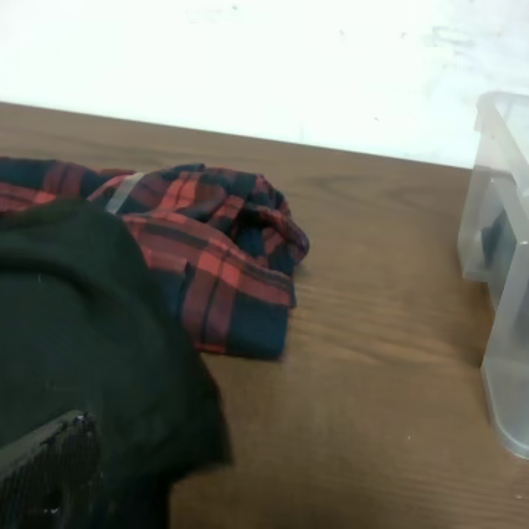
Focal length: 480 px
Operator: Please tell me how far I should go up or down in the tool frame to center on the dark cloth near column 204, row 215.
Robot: down: 4.3 centimeters
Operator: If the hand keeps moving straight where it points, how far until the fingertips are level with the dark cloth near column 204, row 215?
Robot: approximately 24.5 centimeters
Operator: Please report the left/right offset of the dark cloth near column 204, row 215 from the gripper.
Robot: left: 7.9 centimeters
